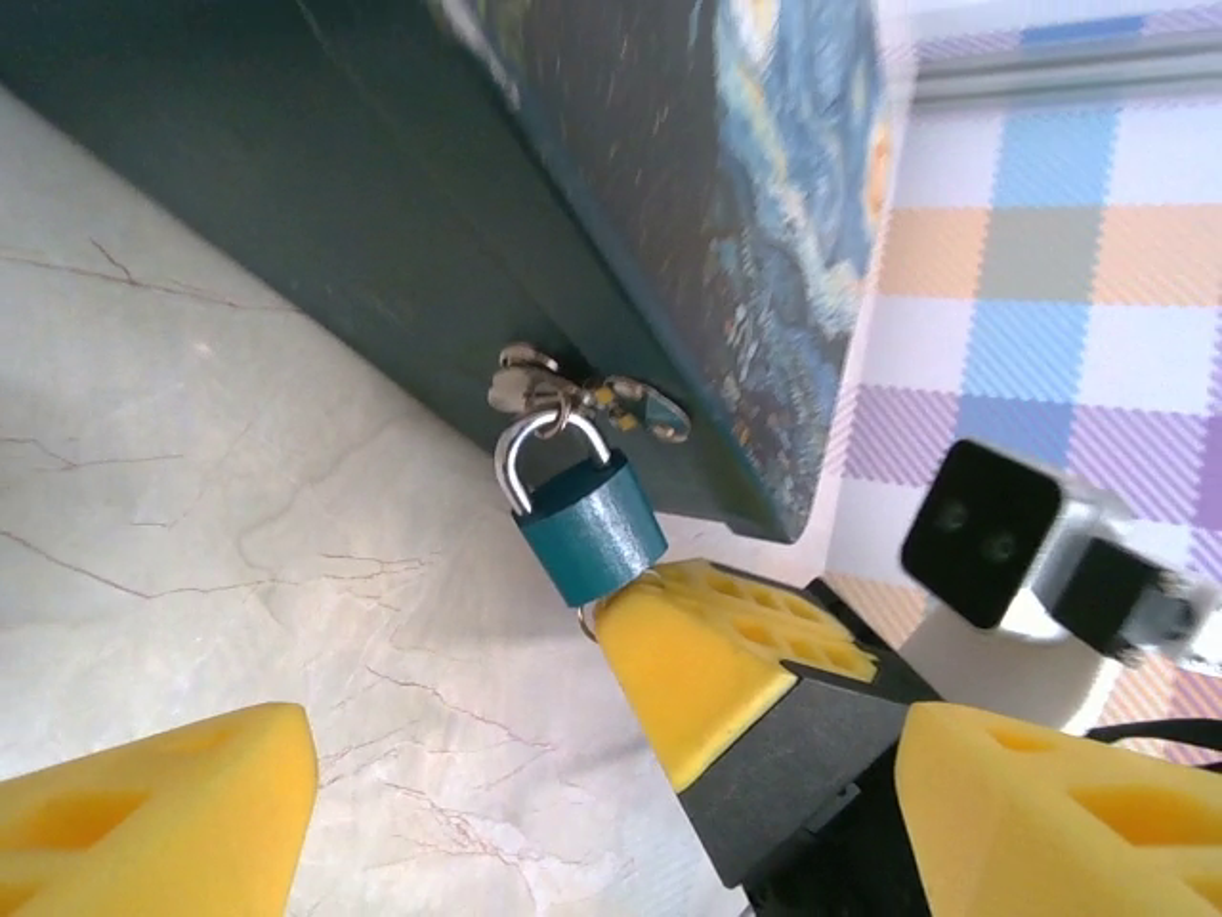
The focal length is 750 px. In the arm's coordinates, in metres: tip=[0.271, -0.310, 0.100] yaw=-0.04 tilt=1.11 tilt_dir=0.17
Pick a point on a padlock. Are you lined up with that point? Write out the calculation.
Padlock: pixel (589, 533)
Going straight down, the gripper lands at: (181, 611)
Error right in the image ≈ 0.046 m
Error up in the image ≈ 0.009 m
Image right, in the arm's axes = (cos(yaw), sin(yaw)) = (cos(-0.04), sin(-0.04)) = (0.999, -0.040)
Image up, in the arm's axes = (-sin(yaw), cos(yaw)) = (0.040, 0.999)
Move = error right * image right + error up * image up = 0.046 * (0.999, -0.040) + 0.009 * (0.040, 0.999) = (0.046, 0.007) m
Goal = tip + move = (0.271, -0.310) + (0.046, 0.007) = (0.317, -0.303) m
Distance to move = sqrt(0.046^2 + 0.007^2) = 0.047 m
Lined up (within 0.02 m)? 0.047 >= 0.02, so no
